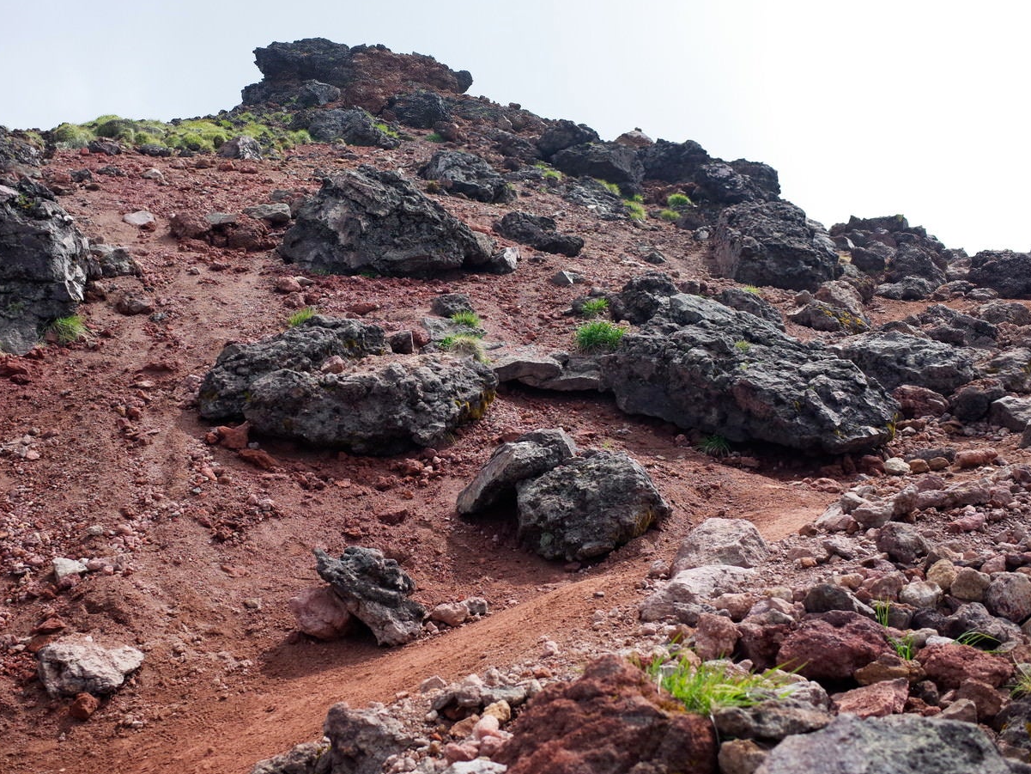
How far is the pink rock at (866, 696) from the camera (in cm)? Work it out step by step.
Endpoints: (835, 706), (908, 692)
Actual span ≈ 31.1 cm
Apparent span = sqrt((908 - 835)^2 + (706 - 692)^2) = 74 px
Focal length ≈ 790 px
Distance from the camera = focal length * actual span / apparent span = 790 * 31.1 / 74 = 332.0 cm
